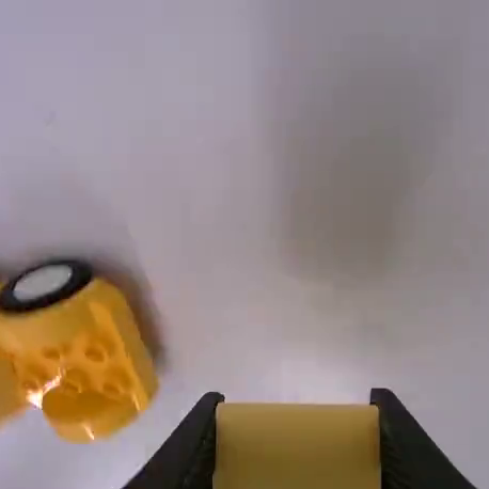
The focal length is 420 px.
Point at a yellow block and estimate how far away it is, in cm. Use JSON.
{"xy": [297, 458], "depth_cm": 7.1}
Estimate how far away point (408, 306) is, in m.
0.136
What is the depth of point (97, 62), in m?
0.106
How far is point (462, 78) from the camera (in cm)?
9.8
